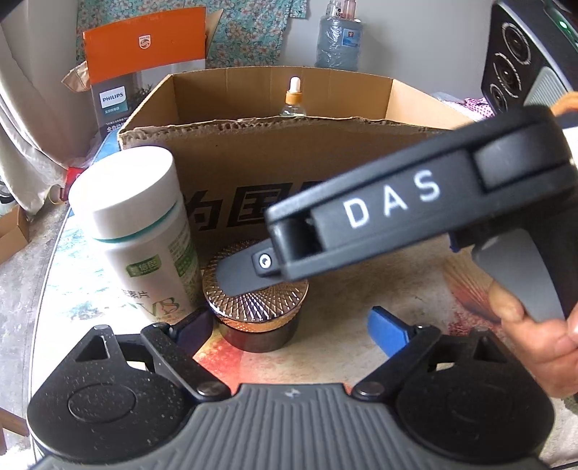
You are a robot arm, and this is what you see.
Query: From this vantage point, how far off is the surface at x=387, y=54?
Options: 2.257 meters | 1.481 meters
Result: 1.481 meters
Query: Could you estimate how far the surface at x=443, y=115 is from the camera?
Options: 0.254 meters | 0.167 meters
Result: 0.254 meters
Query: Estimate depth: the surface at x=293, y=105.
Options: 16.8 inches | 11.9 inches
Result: 11.9 inches
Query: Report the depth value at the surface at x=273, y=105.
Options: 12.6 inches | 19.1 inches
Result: 12.6 inches
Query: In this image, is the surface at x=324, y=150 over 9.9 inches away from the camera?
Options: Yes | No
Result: No
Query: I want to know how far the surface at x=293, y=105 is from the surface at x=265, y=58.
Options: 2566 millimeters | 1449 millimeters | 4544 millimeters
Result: 1449 millimeters
